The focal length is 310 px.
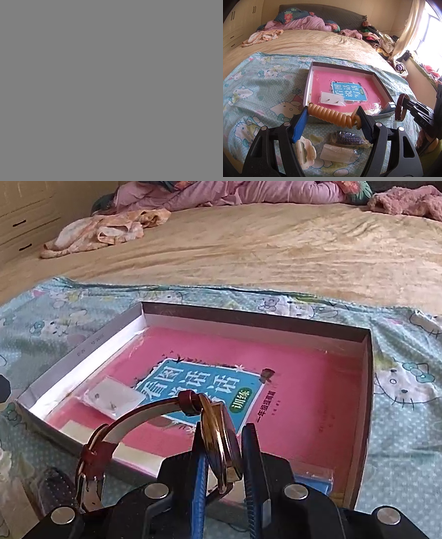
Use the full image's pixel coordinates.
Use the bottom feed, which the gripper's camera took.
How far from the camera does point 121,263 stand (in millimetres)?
726

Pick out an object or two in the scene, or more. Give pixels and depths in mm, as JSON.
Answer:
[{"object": "watch", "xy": [213, 443], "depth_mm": 95}]

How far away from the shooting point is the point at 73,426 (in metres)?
0.27

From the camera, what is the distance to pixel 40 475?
0.23 meters

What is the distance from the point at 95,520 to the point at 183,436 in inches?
7.34

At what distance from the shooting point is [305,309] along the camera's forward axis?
416 millimetres

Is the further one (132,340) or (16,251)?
(16,251)

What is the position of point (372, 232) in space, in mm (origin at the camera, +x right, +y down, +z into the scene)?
(456, -385, 776)

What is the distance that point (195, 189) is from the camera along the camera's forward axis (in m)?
1.35

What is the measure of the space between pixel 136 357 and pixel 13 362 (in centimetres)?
22.3

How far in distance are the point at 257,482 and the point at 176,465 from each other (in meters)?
0.03

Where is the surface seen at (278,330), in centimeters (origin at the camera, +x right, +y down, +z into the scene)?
(6.6, -3.4, 34.5)

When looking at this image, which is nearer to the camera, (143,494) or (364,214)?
(143,494)

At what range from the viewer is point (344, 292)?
0.46 m

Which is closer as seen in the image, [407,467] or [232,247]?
[407,467]

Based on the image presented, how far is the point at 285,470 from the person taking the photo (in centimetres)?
8.5

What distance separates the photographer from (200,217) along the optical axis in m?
1.18

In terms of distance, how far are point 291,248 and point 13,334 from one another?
60.3 cm
